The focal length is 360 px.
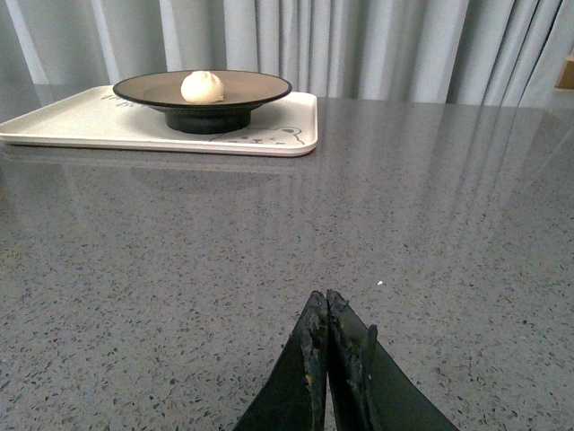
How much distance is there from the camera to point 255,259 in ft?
0.763

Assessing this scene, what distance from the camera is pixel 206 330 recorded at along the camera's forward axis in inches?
7.12

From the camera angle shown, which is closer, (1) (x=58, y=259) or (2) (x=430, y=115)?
(1) (x=58, y=259)

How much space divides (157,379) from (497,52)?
67.8cm

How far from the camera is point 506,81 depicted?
60.5cm

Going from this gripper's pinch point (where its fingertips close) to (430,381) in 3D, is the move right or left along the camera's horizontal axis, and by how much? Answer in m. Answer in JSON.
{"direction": "right", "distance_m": 0.057}

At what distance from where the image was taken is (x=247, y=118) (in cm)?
45.4

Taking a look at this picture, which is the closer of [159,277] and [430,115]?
[159,277]

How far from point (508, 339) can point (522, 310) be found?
28 mm

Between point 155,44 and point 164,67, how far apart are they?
0.042 m

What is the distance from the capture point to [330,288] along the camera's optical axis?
213 millimetres

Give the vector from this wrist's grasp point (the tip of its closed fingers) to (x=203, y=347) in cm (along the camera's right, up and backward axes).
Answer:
(-4.9, -3.9, -7.1)

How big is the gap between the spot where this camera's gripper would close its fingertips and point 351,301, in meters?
0.109

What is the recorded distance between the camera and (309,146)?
38.6 cm

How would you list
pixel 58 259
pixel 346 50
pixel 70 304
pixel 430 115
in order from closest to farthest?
pixel 70 304 < pixel 58 259 < pixel 430 115 < pixel 346 50

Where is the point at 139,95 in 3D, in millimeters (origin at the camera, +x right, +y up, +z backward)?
(-186, 156, -447)

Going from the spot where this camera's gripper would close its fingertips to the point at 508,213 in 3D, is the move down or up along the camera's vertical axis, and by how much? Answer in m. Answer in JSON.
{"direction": "up", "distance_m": 0.028}

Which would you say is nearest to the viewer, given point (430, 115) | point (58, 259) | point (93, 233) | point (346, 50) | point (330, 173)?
point (58, 259)

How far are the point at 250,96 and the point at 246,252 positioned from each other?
0.323m

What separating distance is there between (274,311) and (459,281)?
0.117 meters

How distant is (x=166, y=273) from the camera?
0.218m

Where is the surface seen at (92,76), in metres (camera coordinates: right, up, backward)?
(-0.395, 0.290, -0.718)

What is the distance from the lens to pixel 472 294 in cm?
21.0

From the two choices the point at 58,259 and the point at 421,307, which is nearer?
the point at 421,307

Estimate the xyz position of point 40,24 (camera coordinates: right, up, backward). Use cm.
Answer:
(-44.6, 35.3, -64.1)

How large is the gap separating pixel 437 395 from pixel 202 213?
0.201 m

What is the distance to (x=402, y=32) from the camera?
23.57 inches
